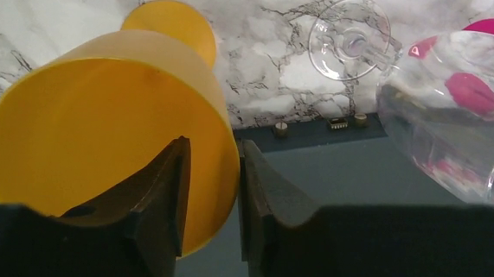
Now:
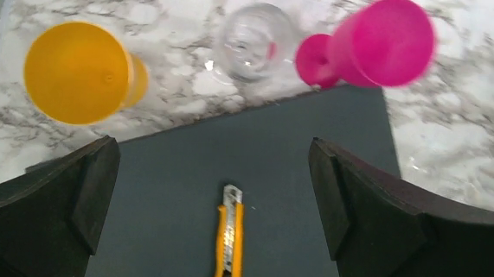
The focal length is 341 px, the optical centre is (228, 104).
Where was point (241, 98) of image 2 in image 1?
[346, 100]
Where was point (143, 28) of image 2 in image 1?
out of view
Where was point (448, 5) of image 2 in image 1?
out of view
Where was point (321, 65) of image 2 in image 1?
hidden
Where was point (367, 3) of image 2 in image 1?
out of view
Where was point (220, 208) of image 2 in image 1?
hidden
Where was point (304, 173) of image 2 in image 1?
hidden
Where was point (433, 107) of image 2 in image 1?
out of view
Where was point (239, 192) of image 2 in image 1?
hidden
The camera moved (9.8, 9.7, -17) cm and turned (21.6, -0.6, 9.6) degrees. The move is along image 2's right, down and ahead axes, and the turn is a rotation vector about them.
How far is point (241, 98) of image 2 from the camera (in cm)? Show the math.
Match in image 1: (346, 100)
Lens distortion: small
With the camera's turn undone = (346, 100) rotated by (-21.6, 0.6, -9.6) degrees = (366, 212)
Shift in x = 366 − 241 = 125 px
Pixels from centre = 366 − 228 = 138 px
Depth = (focal length × move right − pixels from centre × move ahead) ÷ shift = (341 × 9.8 − 138 × (-17)) ÷ 125 = (3341.8 − (-2346)) ÷ 125 = 5687.8 ÷ 125 = 45.5 cm
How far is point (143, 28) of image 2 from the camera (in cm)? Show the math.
Match in image 1: out of view, so can't triangulate
Estimated depth ≈ 43.4 cm
